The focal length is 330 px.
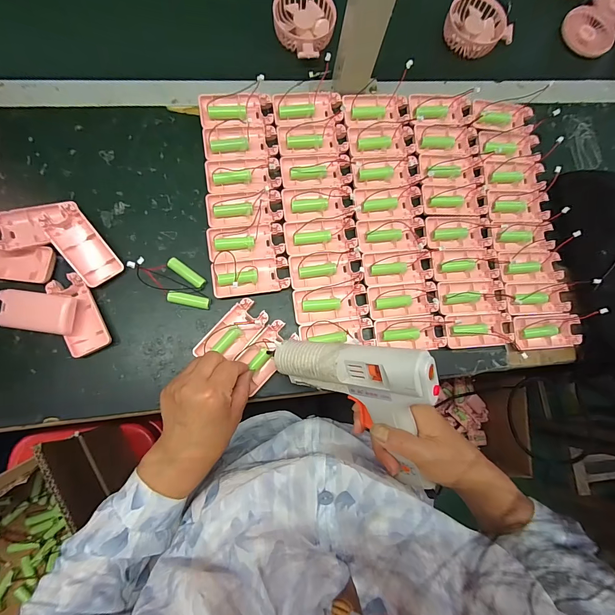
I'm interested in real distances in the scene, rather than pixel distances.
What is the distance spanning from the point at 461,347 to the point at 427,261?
0.403 feet

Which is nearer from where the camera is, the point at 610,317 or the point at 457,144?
the point at 610,317

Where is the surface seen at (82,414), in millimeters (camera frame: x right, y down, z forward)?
(-264, 127, 384)

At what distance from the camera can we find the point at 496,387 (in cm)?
98.1

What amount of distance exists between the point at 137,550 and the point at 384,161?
52.5cm

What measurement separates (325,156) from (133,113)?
26.0 centimetres

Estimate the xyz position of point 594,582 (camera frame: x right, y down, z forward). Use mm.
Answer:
(261, 250, 281)

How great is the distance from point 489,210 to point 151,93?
0.490 metres

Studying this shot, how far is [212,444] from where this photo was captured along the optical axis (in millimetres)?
316

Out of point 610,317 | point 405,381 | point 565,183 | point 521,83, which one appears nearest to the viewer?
point 405,381

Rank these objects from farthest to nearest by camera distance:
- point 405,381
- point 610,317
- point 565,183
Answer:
point 565,183 > point 610,317 > point 405,381

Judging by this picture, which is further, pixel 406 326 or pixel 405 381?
pixel 406 326

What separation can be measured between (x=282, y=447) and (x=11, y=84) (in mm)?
593

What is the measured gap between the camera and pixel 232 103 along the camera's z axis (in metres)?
0.454

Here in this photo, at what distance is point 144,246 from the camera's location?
16.60 inches

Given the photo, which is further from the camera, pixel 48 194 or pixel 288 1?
pixel 288 1

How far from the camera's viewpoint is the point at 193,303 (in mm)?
404

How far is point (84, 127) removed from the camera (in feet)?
1.452

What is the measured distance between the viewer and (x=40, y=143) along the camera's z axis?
434mm

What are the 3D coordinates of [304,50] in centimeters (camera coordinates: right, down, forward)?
(-0.3, -36.1, 48.0)

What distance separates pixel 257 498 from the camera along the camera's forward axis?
28.5cm

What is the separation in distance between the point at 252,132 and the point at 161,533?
478 mm

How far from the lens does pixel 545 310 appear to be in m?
0.456
